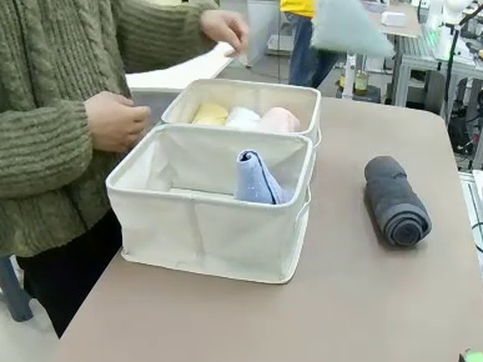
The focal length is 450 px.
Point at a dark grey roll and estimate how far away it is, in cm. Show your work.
Pixel: (401, 215)
Edges: (372, 214), (413, 191)
Size in the image = √((413 − 372)² + (214 − 191)²) = 47 px
Physical size ≈ 7.8 cm
Depth = focal length × physical size / size in the image = 450 × 7.8 / 47 = 74.7 cm
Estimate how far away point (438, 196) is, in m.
0.873
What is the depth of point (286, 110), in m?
0.935
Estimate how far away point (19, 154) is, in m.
0.493
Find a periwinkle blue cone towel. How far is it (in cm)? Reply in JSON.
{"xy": [258, 186], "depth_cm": 59.5}
